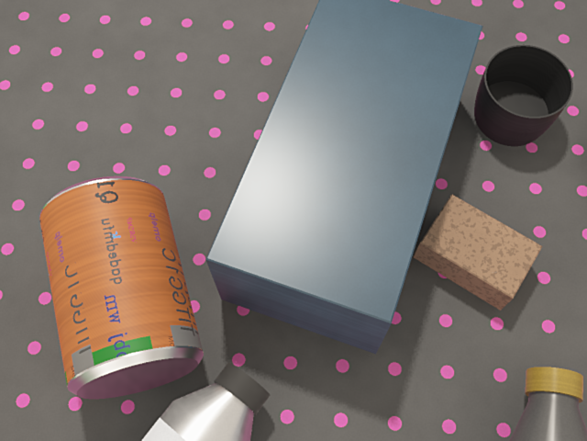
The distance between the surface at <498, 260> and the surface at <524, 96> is 5 inches.
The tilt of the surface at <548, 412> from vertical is 56 degrees.
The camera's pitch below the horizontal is 67 degrees.
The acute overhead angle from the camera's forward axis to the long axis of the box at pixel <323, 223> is 21 degrees.
